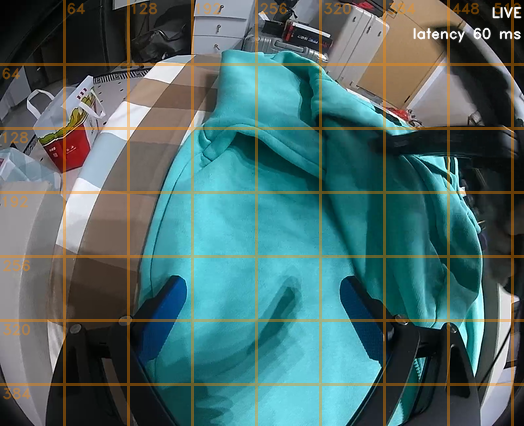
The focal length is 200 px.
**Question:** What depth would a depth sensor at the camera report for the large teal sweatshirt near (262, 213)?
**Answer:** ~14.0cm

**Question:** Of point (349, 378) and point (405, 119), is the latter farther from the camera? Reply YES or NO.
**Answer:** YES

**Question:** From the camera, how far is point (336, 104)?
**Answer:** ~16.4cm

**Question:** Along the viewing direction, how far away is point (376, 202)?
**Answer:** ~14.5cm

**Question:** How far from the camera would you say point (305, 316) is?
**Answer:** ~11.6cm

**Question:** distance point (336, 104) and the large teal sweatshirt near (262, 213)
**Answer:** ~13.5cm

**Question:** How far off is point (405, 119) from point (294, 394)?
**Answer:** ~189.9cm

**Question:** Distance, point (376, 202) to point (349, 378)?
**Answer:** ~13.9cm

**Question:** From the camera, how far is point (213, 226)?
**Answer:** ~12.6cm

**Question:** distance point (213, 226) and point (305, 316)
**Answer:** ~8.2cm

